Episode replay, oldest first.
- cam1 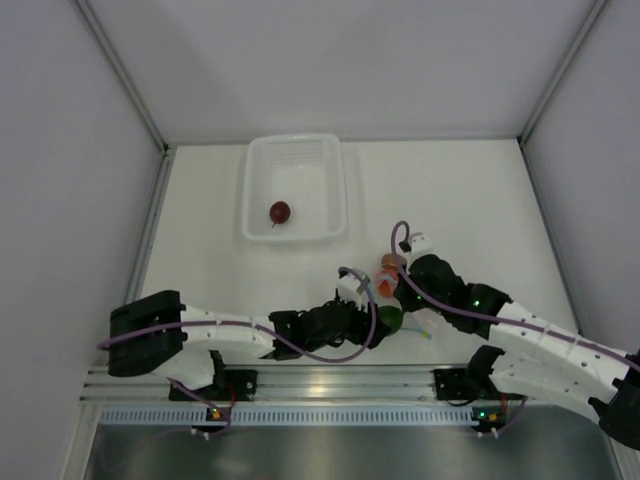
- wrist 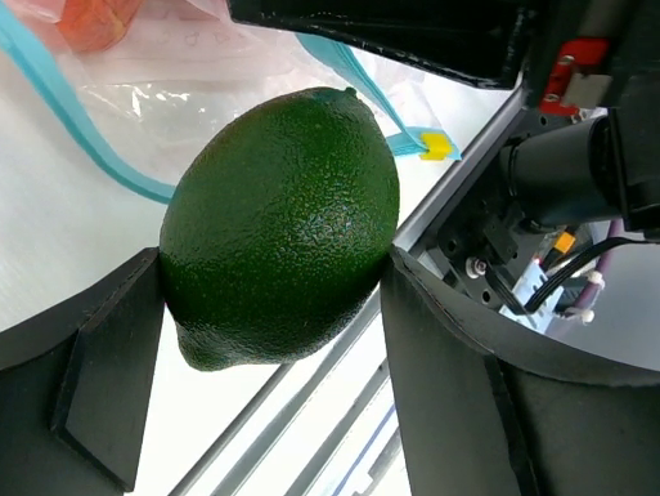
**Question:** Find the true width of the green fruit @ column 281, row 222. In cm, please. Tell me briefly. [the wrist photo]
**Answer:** Something like 6.5 centimetres.

